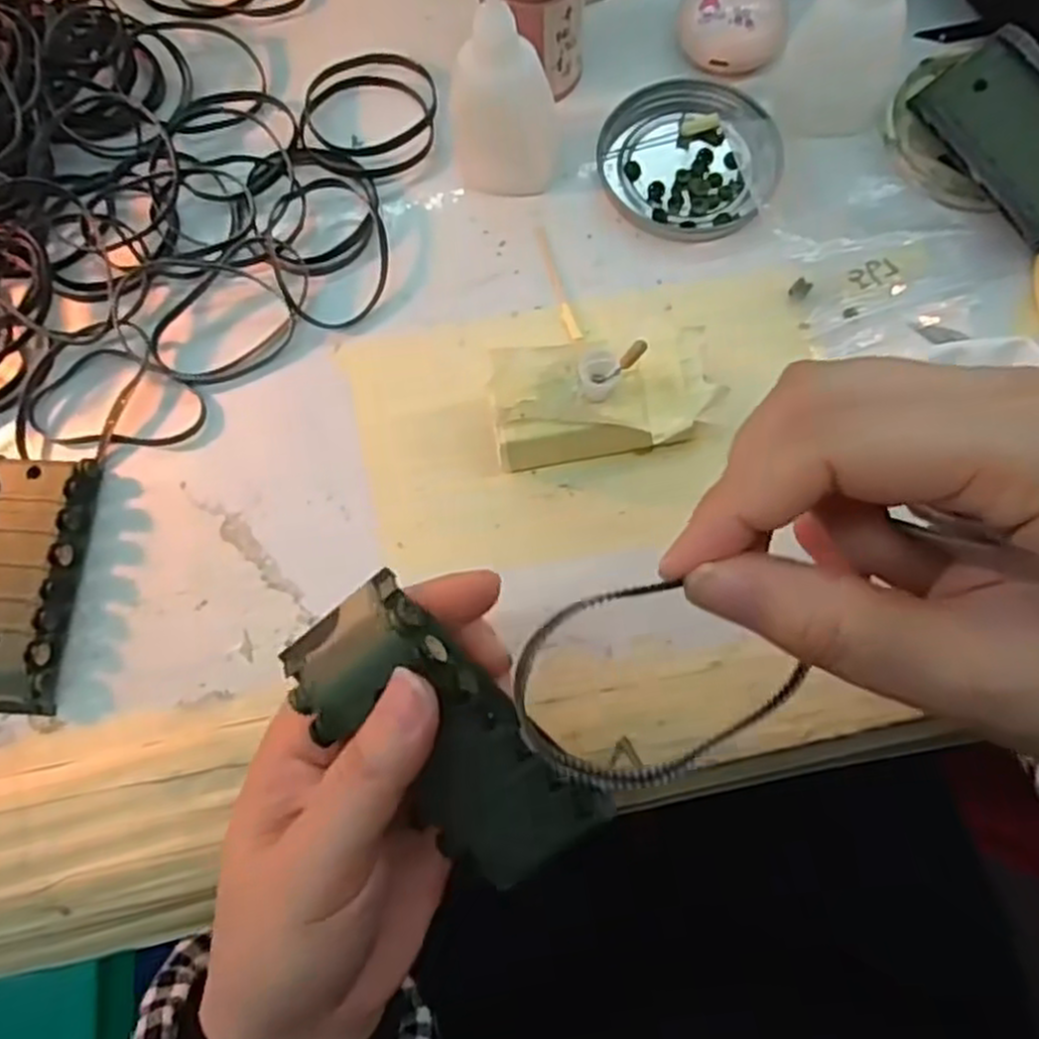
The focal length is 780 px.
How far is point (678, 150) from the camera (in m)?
0.344
